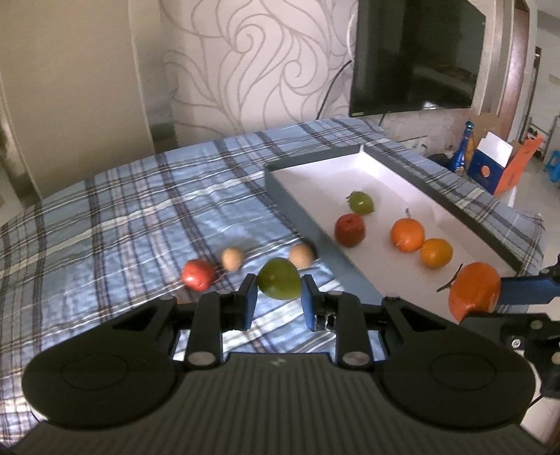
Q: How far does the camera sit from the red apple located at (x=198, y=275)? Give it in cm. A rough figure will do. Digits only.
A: 23
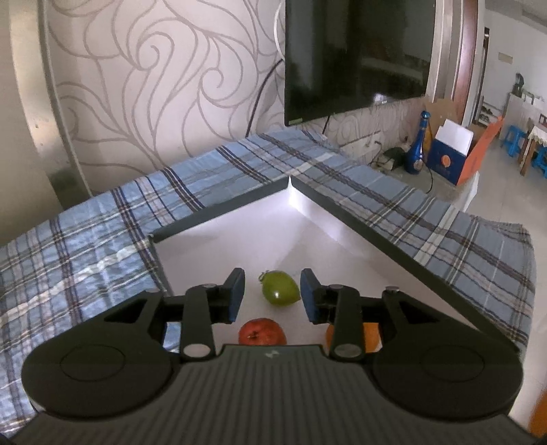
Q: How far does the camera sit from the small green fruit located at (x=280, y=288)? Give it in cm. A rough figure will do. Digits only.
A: 19
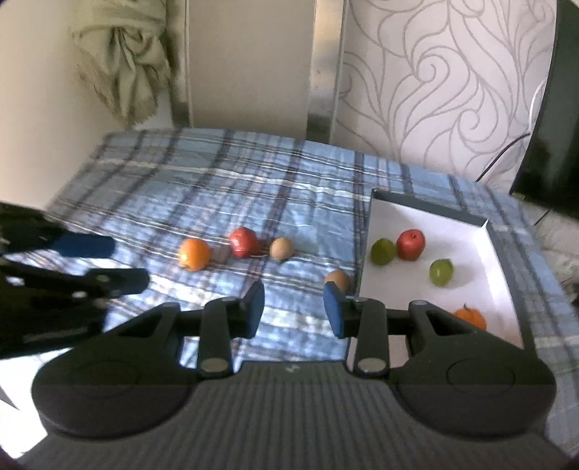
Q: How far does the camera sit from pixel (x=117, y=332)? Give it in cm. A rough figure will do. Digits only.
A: 6
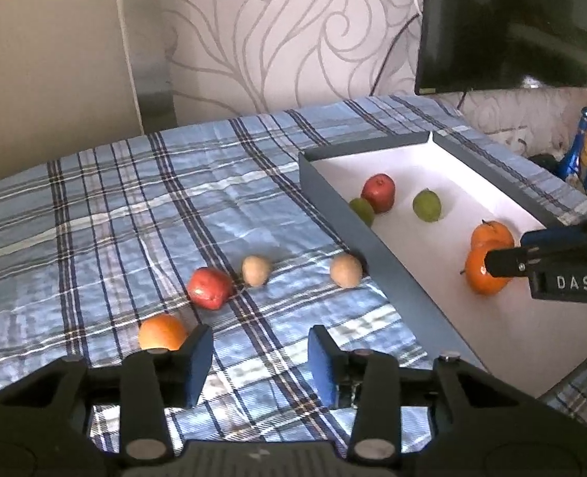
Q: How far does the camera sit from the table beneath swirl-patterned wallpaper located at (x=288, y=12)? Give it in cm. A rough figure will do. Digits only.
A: 57
